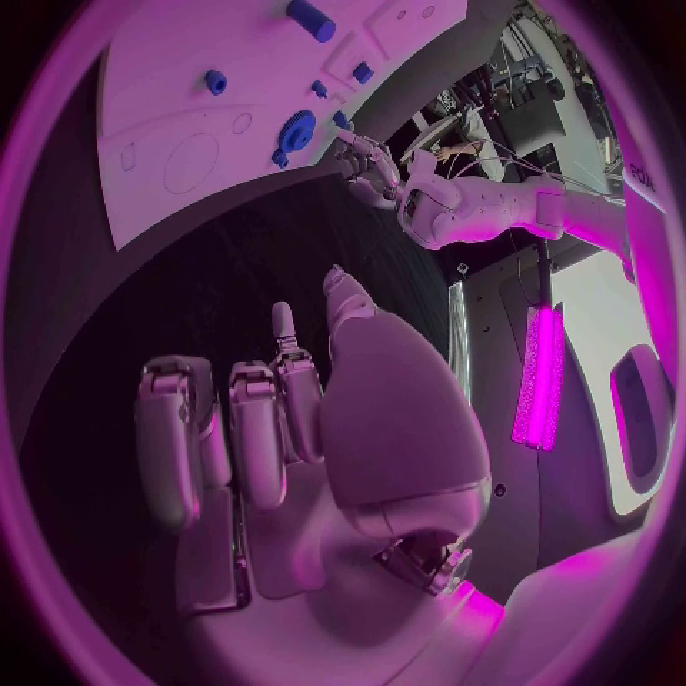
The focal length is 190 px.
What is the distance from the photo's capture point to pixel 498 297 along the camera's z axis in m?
1.913

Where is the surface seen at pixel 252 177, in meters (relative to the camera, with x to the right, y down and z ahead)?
(-0.132, -0.203, 0.239)

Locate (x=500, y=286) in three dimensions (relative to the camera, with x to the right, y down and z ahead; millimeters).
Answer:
(2143, -590, 1958)

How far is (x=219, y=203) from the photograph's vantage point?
0.240 m

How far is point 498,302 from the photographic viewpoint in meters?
1.878

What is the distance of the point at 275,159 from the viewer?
23.1 cm

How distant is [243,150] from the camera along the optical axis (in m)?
0.176

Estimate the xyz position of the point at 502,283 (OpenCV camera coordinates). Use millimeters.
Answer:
(2179, -625, 1960)

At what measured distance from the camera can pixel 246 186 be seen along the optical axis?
0.868ft

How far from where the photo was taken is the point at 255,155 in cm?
19.9

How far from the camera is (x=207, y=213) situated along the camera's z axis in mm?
233

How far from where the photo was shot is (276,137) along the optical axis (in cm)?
20.0
